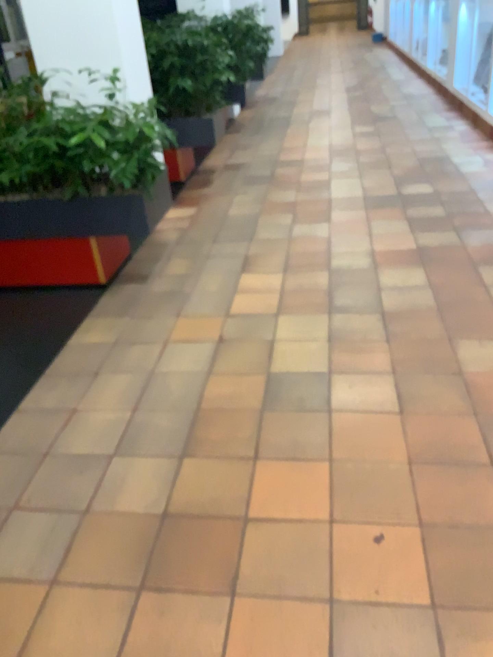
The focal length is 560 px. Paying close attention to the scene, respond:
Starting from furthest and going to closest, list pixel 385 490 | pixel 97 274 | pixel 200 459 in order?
pixel 97 274
pixel 200 459
pixel 385 490

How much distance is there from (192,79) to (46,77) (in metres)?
1.37

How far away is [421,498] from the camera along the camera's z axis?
5.46ft

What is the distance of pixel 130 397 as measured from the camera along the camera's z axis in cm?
225

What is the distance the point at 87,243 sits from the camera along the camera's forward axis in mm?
2998

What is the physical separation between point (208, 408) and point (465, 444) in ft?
3.04

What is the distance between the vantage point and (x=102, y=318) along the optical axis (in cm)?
286

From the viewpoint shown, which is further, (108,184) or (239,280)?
(239,280)

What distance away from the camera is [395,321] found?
2.56 m

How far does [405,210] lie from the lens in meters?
3.82

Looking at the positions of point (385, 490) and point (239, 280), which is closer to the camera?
point (385, 490)

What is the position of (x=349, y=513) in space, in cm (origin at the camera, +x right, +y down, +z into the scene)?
(31, 57, 164)

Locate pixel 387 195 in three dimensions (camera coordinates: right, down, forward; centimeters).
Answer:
(106, -94, 413)

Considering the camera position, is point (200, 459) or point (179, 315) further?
point (179, 315)

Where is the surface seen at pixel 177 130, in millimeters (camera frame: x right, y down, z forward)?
(-562, -1572, 4582)

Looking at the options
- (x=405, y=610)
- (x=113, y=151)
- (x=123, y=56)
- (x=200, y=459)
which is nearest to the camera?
(x=405, y=610)

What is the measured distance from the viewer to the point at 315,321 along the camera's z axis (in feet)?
8.64

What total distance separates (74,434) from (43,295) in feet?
4.35

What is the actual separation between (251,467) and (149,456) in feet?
1.22

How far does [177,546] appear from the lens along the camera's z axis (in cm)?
160

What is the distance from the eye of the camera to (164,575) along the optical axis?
4.99 feet

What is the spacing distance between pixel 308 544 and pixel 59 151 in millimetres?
2119

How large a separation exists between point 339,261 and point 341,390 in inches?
47.9
